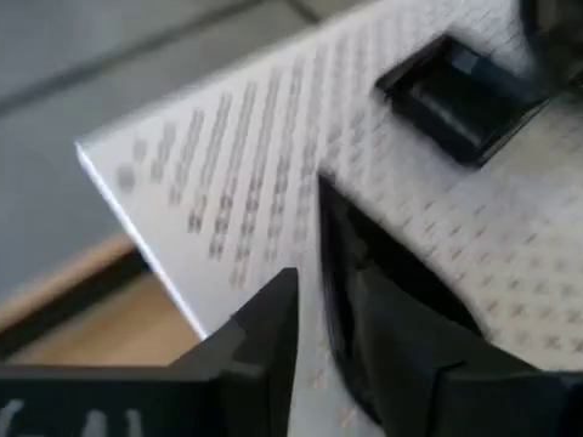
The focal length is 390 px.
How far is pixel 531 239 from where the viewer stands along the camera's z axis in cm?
16.7

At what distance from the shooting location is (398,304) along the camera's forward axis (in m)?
0.08

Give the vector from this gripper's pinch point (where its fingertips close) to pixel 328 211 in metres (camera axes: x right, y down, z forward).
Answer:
(0.001, -0.023, 0.033)

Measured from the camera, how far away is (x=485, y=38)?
0.749ft

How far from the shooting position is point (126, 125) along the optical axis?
7.46 inches

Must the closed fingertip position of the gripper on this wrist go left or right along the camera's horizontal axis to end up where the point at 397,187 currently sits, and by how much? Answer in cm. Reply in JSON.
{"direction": "right", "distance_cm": 3.6}

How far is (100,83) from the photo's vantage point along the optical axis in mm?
1577

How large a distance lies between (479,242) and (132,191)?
15.1 centimetres

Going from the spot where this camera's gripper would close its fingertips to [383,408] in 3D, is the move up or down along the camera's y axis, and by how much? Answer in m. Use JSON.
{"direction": "down", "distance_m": 0.021}

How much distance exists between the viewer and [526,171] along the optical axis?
0.603 feet

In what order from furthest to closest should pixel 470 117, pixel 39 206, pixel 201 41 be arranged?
pixel 201 41, pixel 39 206, pixel 470 117

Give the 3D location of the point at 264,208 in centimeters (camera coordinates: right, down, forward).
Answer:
(-1.2, -0.4, 17.1)

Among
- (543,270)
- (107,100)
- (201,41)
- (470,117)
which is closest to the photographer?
(543,270)

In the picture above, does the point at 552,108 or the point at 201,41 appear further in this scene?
the point at 201,41

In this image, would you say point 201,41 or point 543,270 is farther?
point 201,41

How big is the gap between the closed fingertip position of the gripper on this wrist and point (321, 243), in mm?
34

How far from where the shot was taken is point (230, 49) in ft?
5.55

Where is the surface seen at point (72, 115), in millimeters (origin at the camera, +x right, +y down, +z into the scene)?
(-825, -386, 1491)

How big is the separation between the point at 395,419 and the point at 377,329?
0.059 feet

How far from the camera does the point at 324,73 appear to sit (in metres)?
0.21

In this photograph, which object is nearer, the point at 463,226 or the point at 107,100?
the point at 463,226

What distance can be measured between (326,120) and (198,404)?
17.5 centimetres

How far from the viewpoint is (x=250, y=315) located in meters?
0.07

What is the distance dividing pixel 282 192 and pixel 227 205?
25 mm

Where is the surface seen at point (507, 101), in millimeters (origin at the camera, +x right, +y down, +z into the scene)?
(105, -57, 188)

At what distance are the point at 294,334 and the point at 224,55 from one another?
175.8 cm

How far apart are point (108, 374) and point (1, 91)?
1940mm
